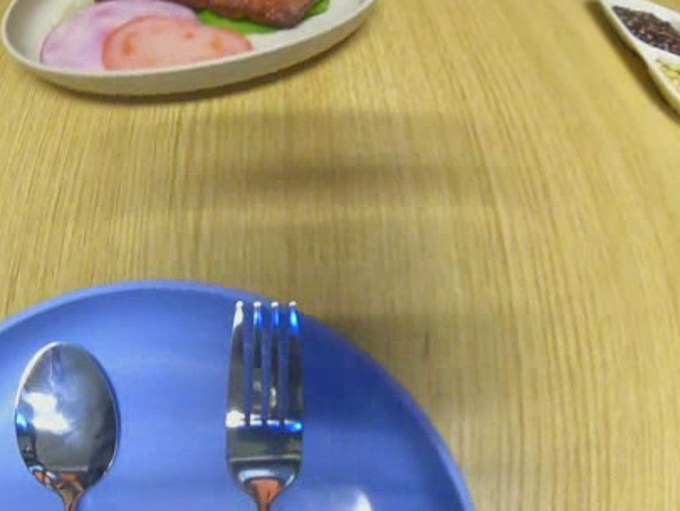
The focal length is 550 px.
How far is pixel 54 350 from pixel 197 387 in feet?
0.17

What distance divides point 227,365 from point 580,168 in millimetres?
189

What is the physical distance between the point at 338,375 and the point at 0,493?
0.13 meters

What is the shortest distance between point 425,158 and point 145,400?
162 mm

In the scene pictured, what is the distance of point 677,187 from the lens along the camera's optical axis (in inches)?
9.69

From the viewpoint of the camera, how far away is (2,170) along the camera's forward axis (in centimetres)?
23.1

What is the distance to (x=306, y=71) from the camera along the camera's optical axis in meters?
0.26

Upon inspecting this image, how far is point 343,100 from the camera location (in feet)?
0.83

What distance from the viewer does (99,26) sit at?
0.26 metres

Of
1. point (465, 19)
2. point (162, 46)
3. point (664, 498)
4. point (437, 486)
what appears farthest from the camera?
point (465, 19)

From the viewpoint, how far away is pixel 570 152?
0.25 metres

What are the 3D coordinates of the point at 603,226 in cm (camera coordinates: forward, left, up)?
(22.9, -11.7, 2.2)

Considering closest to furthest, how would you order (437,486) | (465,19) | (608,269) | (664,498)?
1. (437,486)
2. (664,498)
3. (608,269)
4. (465,19)

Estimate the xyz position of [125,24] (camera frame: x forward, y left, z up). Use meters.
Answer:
(0.255, 0.103, 0.149)

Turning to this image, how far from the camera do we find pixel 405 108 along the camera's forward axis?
0.25 metres

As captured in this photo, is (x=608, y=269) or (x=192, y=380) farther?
(x=608, y=269)

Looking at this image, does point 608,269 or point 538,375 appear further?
point 608,269

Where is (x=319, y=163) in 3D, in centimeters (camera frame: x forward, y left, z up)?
(23.4, 0.8, 4.5)

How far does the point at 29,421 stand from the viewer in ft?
0.52

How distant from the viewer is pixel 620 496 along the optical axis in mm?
173

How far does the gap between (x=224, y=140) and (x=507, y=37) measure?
180 millimetres

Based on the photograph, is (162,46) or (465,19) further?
(465,19)

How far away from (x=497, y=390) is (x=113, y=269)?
15.6cm
